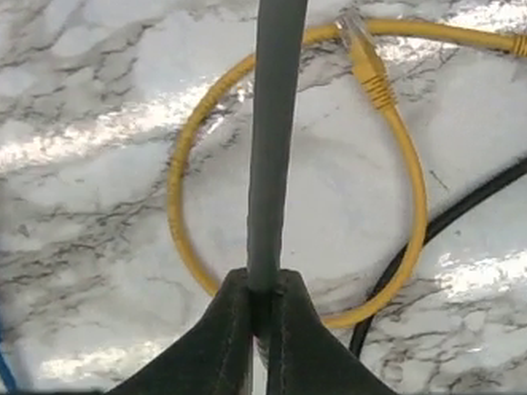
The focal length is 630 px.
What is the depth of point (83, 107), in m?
0.29
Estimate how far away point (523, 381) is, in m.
0.29
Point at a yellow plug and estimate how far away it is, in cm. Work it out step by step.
Position in the image: (368, 66)
Edges: (348, 10), (382, 109)
Apparent size = √((382 − 348)² + (109 − 10)²) = 105 px
Physical size ≈ 4.6 cm
Depth = focal length × physical size ÷ apparent size = 630 × 4.6 ÷ 105 = 27.6 cm
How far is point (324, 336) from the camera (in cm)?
10.1
